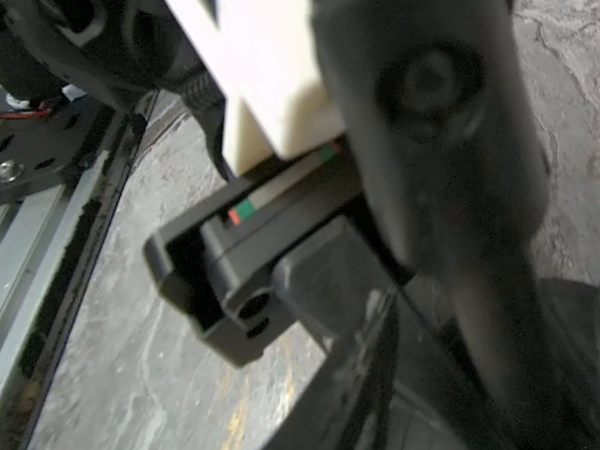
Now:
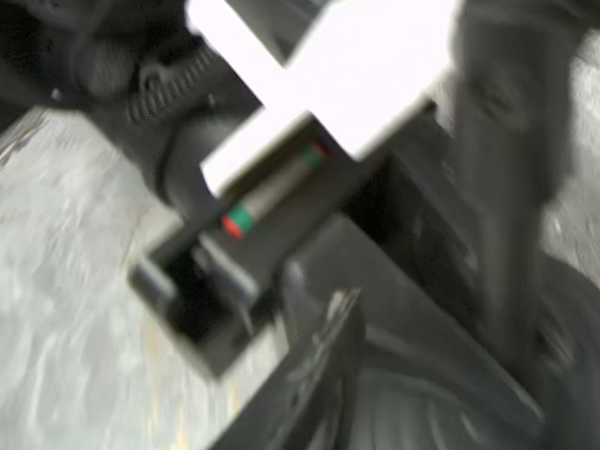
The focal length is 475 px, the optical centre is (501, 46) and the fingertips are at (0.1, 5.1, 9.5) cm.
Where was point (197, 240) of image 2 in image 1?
[201, 229]
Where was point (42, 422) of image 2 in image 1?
[151, 358]
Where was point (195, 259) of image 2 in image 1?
[203, 243]
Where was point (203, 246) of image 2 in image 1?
[203, 231]
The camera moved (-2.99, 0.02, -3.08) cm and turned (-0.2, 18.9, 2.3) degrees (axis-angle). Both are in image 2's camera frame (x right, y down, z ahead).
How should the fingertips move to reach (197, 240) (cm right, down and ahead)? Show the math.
Match in image 1: (201, 229)
Lens distortion: small
Corrected for the turn = (201, 229) rotated by (0.2, -18.9, -2.3) degrees = (-76, 309)
Disparity in x = -76 - 197 = -273 px
Pixels from centre = -76 - 501 = -577 px
Depth = (focal length * move right - pixels from centre * move ahead) / disparity = (475 * (-2.99) - (-577) * (-3.08)) / (-273) = (-1420.25 - 1777.16) / (-273) = -3197.41 / (-273) = 11.7 cm
Right of the camera ~ -7.5 cm
Down from the camera ~ 4.5 cm
Offset = (right, down, depth) - fingertips = (-7.5, 4.5, 11.7) - (0.1, 5.1, 9.5) = (-7.6, -0.6, 2.2) cm
Between the fingers? no
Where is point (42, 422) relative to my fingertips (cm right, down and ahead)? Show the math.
Match in image 1: (151, 358)
Lens distortion: small
Corrected for the turn = (151, 358) rotated by (0.2, -18.9, -2.3) degrees = (-161, 504)
Disparity in x = -161 - 42 = -203 px
Pixels from centre = -161 - 501 = -662 px
Depth = (focal length * move right - pixels from centre * move ahead) / disparity = (475 * (-2.99) - (-662) * (-3.08)) / (-203) = (-1420.25 - 2038.96) / (-203) = -3459.21 / (-203) = 17.0 cm
Right of the camera ~ -16.5 cm
Down from the camera ~ 12.6 cm
Offset = (right, down, depth) - fingertips = (-16.5, 12.6, 17.0) - (0.1, 5.1, 9.5) = (-16.6, 7.5, 7.5) cm
Between the fingers? no
